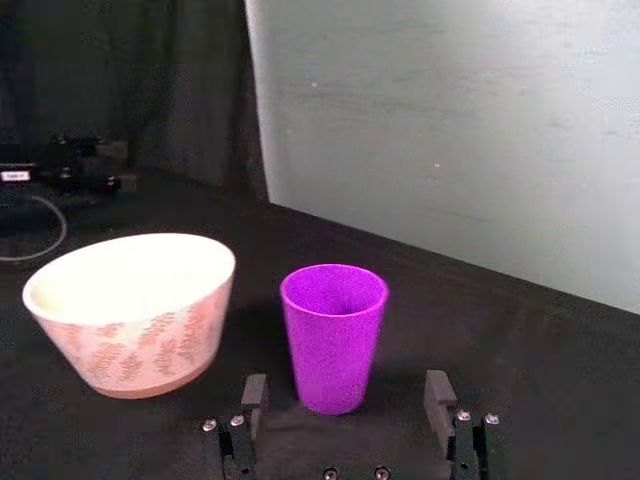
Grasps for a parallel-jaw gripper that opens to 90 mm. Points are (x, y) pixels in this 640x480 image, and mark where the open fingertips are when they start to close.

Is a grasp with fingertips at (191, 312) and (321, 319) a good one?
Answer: No

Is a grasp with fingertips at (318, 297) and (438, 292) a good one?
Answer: No

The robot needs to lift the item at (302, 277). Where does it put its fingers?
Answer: [[265, 324], [398, 328]]

